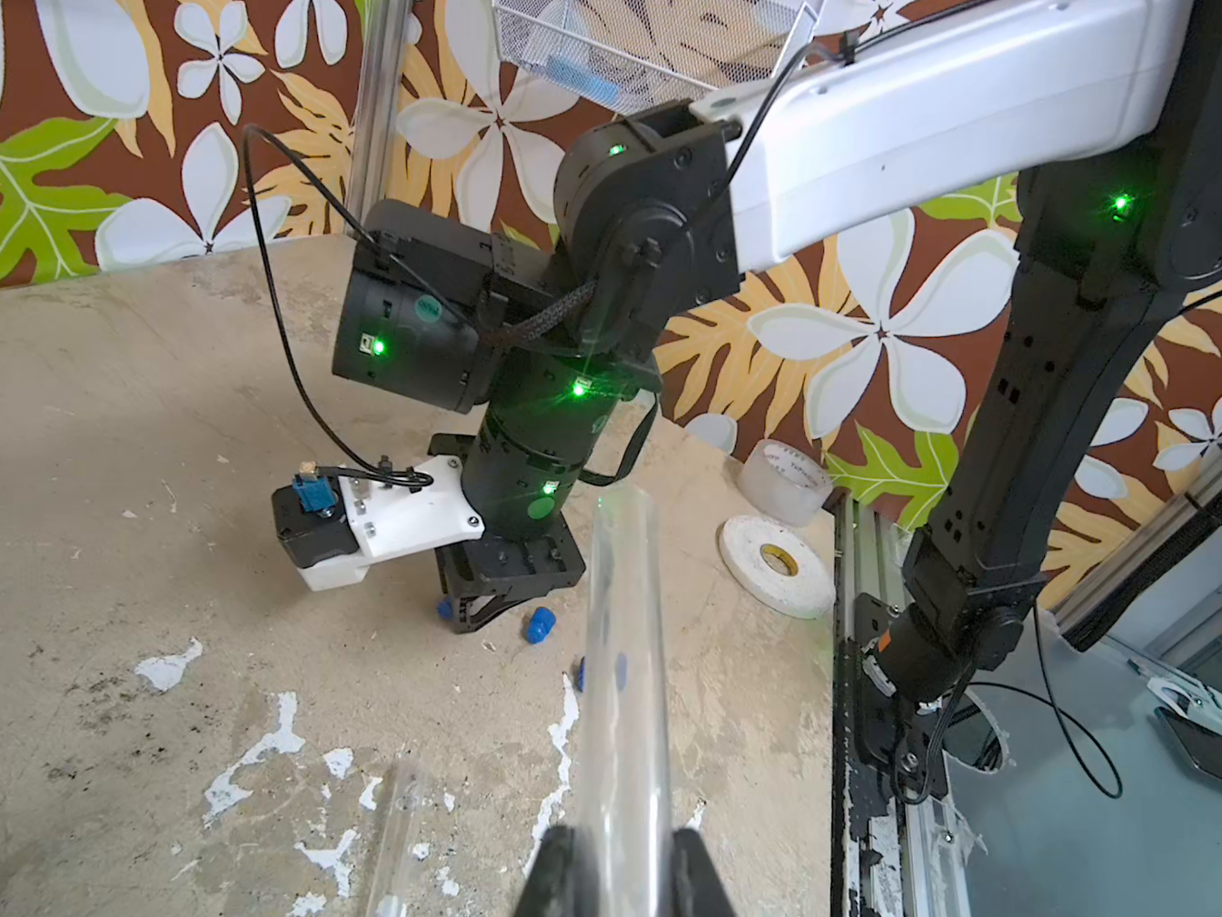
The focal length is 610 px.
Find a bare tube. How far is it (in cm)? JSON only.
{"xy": [620, 747], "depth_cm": 9.2}
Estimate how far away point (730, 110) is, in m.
0.233
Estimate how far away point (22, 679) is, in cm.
28.1
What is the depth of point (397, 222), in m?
0.235
